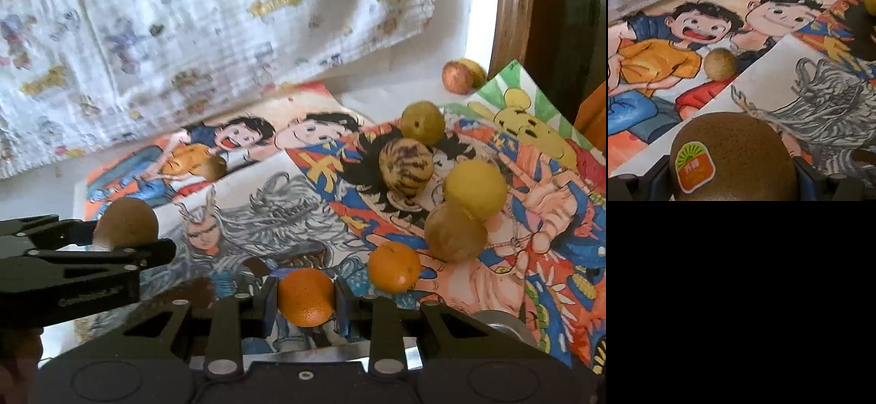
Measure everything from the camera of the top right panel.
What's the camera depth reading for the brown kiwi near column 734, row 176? 113 millimetres
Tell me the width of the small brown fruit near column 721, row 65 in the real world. 27 millimetres
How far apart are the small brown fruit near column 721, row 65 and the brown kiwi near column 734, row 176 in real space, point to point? 143 millimetres
